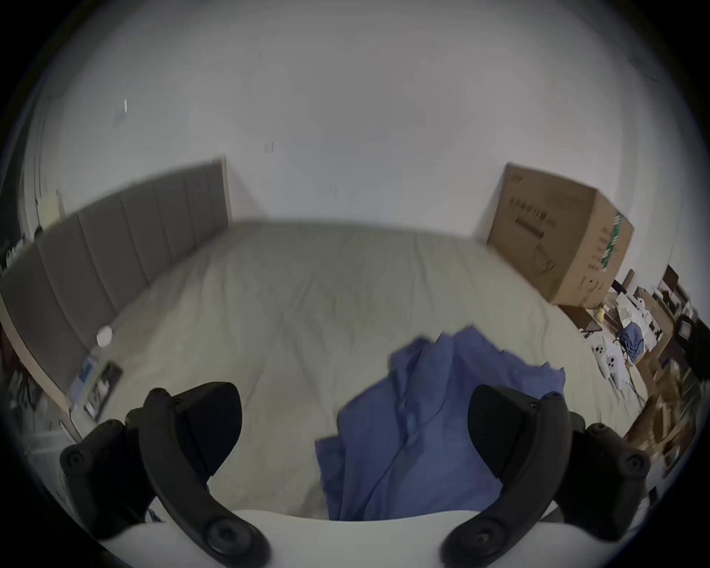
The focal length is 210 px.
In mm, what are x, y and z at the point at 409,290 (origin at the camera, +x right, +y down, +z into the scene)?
(155, 15, 584)

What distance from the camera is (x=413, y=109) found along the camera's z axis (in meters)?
0.73

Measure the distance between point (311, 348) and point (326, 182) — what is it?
33.36 inches

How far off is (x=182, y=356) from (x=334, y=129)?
1.03m

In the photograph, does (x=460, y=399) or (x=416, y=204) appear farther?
(x=416, y=204)

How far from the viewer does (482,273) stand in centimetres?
72.0

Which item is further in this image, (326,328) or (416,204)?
(416,204)

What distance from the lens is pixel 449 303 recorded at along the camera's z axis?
54.5 centimetres

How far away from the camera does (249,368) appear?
33.4 cm

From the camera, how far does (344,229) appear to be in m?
0.97

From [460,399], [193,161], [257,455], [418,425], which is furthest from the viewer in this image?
[193,161]

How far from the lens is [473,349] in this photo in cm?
39.4

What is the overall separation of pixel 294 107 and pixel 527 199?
1.19 m

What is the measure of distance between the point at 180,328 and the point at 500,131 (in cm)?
151.3

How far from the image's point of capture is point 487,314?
0.52 metres

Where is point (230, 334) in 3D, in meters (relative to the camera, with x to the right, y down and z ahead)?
(-0.267, 0.107, 0.390)

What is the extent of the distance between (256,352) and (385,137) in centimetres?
99.7

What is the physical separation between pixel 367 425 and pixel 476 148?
121.0 cm

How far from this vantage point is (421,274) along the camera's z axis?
0.67 m

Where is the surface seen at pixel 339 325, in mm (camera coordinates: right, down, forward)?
(-35, 87, 450)

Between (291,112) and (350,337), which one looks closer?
(350,337)

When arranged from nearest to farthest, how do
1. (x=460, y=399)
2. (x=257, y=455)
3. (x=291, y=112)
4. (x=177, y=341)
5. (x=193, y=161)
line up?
(x=257, y=455) → (x=460, y=399) → (x=177, y=341) → (x=291, y=112) → (x=193, y=161)

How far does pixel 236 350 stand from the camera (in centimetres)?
36.1
